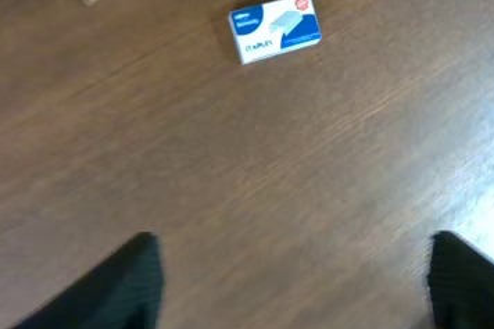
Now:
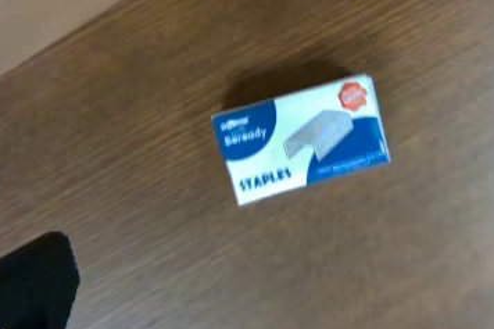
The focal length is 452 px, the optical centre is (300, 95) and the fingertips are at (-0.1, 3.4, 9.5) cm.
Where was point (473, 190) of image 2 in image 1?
[365, 64]
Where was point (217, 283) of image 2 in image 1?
[229, 114]
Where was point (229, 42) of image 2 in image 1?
out of view
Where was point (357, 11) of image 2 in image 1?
out of view
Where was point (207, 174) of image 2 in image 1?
[221, 53]
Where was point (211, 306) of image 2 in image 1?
[226, 128]
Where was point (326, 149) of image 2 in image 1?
[290, 29]
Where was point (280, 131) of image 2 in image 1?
[266, 19]
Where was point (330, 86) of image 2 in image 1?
out of view
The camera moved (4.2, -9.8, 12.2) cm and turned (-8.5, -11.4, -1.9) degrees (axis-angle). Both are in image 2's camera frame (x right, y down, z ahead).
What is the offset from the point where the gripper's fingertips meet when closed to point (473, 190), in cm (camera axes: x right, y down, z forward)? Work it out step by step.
Same point in image 1: (365, 64)
Lens distortion: small
Without the rotation = (365, 64) rotated by (8.5, 11.4, 1.9) degrees = (466, -4)
Shift in y = -4 − 190 = -194 px
Pixels from centre = -4 − 95 = -99 px
Depth = (focal length × move down − pixels from centre × move ahead) ÷ shift = (452 × (-9.8) − (-99) × 12.2) ÷ (-194) = (-4429.6 − (-1207.8)) ÷ (-194) = -3221.8 ÷ (-194) = 16.6 cm
Right of the camera = (x − centre x) × depth ÷ focal length = (473 − 300) × 16.6 ÷ 452 = 6.4 cm
Down from the camera = (y − centre y) × depth ÷ focal length = (190 − 95) × 16.6 ÷ 452 = 3.5 cm
From the fingertips = (right, down, depth) − fingertips = (6.4, 3.5, 16.6) − (-0.1, 3.4, 9.5) = (6.5, 0.1, 7.1) cm
If I closed now, would that point be between the fingertips? no
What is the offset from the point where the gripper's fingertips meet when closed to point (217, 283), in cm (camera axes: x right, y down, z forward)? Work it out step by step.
Same point in image 1: (229, 114)
Lens distortion: small
Without the rotation = (229, 114) rotated by (8.5, 11.4, 1.9) degrees = (320, 46)
Shift in y = 46 − 283 = -237 px
Pixels from centre = 46 − 95 = -49 px
Depth = (focal length × move down − pixels from centre × move ahead) ÷ shift = (452 × (-9.8) − (-49) × 12.2) ÷ (-237) = (-4429.6 − (-597.8)) ÷ (-237) = -3831.8 ÷ (-237) = 16.2 cm
Right of the camera = (x − centre x) × depth ÷ focal length = (217 − 300) × 16.2 ÷ 452 = -3.0 cm
Down from the camera = (y − centre y) × depth ÷ focal length = (283 − 95) × 16.2 ÷ 452 = 6.7 cm
From the fingertips = (right, down, depth) − fingertips = (-3.0, 6.7, 16.2) − (-0.1, 3.4, 9.5) = (-2.9, 3.3, 6.7) cm
If I closed now, would that point be between the fingertips? no
